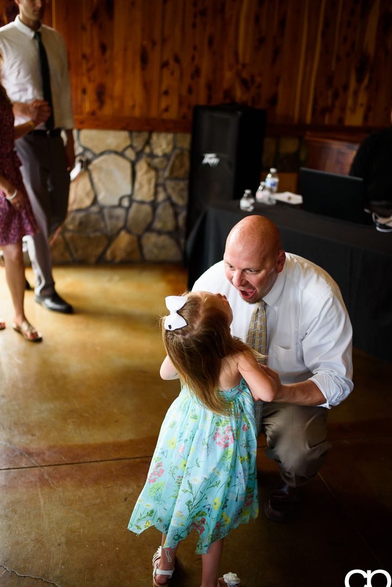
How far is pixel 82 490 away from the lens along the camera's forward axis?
74.3 inches

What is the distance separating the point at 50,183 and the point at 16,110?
1.76 feet

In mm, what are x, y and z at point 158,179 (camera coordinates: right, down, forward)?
(-302, -908, 4206)

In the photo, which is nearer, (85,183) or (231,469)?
(231,469)

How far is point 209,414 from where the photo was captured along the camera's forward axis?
140 cm

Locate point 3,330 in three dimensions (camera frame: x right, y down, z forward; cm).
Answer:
(-111, 21, 302)

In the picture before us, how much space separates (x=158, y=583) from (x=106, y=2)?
369 cm

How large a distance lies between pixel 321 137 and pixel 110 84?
67.7 inches

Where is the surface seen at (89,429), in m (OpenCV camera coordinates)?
(-0.45, 0.58, 2.23)

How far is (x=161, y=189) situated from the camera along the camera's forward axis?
13.9ft

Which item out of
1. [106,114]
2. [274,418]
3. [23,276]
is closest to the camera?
[274,418]

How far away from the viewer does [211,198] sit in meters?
3.96

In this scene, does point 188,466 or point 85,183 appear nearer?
point 188,466

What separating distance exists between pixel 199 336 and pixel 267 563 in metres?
0.86

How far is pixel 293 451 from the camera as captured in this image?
1.69 metres

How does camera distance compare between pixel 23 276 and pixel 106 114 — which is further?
pixel 106 114

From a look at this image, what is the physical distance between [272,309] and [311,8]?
340 cm

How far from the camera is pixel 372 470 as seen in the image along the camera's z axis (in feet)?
6.87

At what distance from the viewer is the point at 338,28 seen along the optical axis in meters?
4.30

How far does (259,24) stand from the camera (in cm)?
411

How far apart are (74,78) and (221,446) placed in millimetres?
3262

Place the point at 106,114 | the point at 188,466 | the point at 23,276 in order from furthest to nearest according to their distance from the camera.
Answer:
the point at 106,114
the point at 23,276
the point at 188,466

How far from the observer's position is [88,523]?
174 cm
